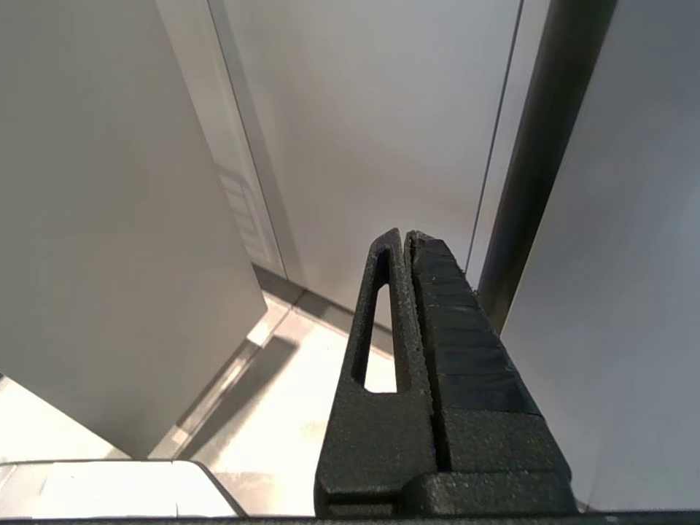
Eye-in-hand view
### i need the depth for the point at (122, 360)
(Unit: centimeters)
56.4 centimeters

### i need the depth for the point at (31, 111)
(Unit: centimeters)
36.5 centimeters

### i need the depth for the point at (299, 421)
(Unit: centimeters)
79.0 centimeters

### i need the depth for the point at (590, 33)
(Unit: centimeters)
27.9 centimeters

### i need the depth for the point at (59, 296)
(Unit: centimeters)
45.2 centimeters

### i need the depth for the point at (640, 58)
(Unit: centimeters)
24.8 centimeters

